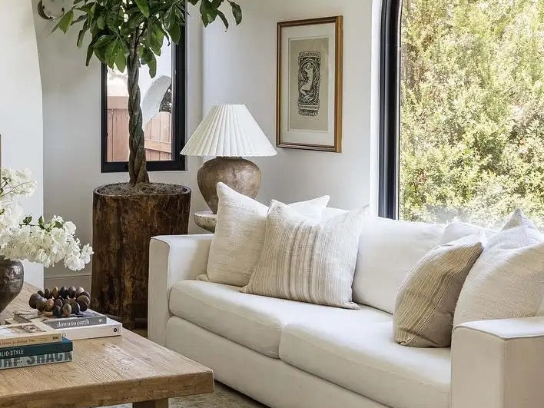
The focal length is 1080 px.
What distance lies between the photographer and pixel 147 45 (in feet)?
18.6

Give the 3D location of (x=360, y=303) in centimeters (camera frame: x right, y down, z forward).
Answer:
(36, 41, 444)

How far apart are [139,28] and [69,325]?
2.65 metres

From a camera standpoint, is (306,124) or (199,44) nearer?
(306,124)

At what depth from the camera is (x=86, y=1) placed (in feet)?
20.3

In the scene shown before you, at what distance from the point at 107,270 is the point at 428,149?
1833 mm

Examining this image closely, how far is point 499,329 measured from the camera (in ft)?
10.0

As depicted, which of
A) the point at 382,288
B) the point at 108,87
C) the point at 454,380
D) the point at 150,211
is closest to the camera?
the point at 454,380

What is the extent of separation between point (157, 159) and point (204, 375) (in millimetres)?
3878

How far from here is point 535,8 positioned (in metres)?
4.44

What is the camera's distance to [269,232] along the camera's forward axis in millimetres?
4563

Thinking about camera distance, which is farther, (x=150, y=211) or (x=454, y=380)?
(x=150, y=211)

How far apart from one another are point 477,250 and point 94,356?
1306 millimetres

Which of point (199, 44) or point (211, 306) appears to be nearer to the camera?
point (211, 306)

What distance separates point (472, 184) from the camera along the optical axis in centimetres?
476

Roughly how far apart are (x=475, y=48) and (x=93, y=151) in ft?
8.88

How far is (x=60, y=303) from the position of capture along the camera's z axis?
3.56 meters

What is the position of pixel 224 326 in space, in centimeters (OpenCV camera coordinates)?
(-19, 49, 434)

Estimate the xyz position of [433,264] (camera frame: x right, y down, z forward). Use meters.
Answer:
(0.54, 0.20, 3.65)

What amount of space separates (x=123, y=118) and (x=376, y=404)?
3628 millimetres

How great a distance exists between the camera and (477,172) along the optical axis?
474 cm

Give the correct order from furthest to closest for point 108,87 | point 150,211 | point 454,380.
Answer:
1. point 108,87
2. point 150,211
3. point 454,380

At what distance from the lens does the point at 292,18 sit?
5855 millimetres
